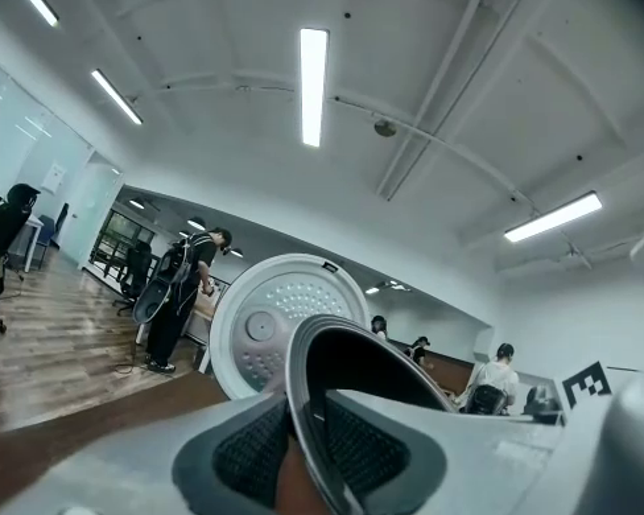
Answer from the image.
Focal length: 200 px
If you measured from the camera, how much farther would the surface at (x=323, y=173) be than the surface at (x=372, y=160)?
Answer:
My estimate is 0.47 m.
If you measured from the camera, how much farther would the surface at (x=426, y=305) be than the surface at (x=437, y=132)?
Answer:
My estimate is 3.33 m.
If you measured from the camera, how much farther would the surface at (x=434, y=247) be than the surface at (x=290, y=329)?
Answer:
My estimate is 2.89 m.
Give the depth of the lid seen at (x=261, y=332) relative to the camera.
Answer:
Maybe 0.25 m.
Estimate how far from the lens the surface at (x=314, y=107) is.
Answer:
The surface at (x=314, y=107) sits about 1.64 m away.
I'm wondering how far the lid seen at (x=261, y=332) is from the surface at (x=314, y=107).
Answer:
Around 2.02 m, point to point.
